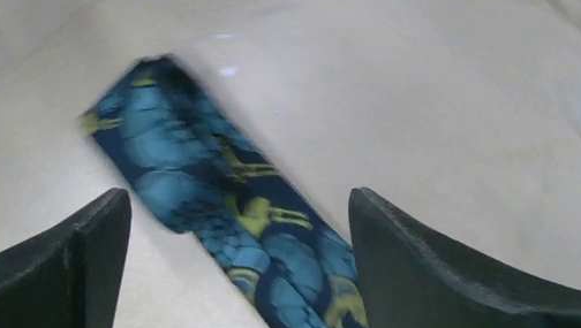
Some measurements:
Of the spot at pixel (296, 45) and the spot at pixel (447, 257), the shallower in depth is the spot at pixel (447, 257).
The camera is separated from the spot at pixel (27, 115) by 30 cm.
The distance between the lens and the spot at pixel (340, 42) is 28 cm.
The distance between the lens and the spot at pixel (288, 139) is 28 cm.
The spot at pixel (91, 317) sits 11 cm from the camera.
